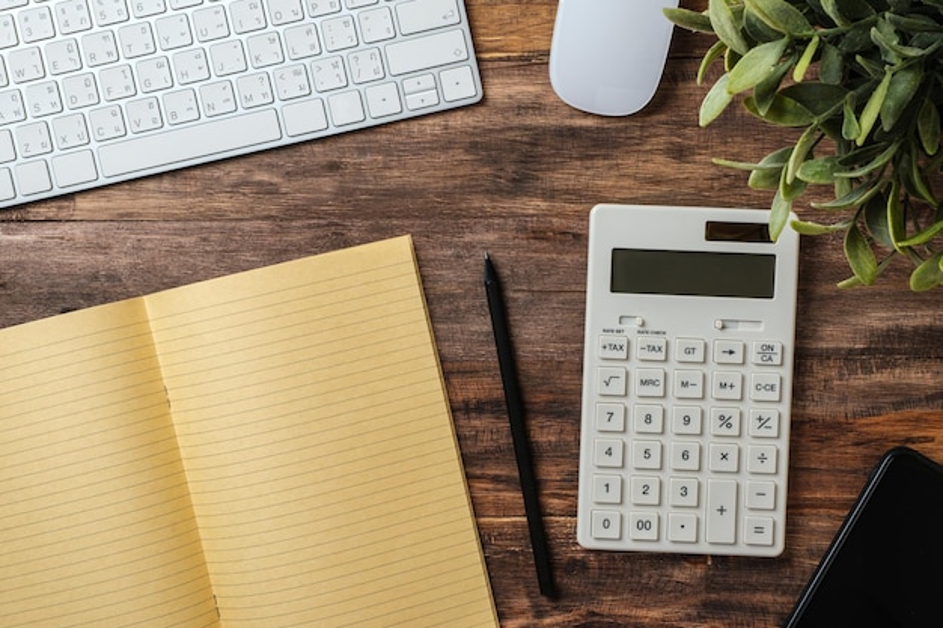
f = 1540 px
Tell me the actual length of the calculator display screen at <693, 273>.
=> 0.082 m
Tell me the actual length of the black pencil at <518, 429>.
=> 0.175 m
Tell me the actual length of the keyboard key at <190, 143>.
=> 0.091 m
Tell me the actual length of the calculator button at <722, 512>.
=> 0.031 m
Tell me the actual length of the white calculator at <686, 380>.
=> 0.172 m
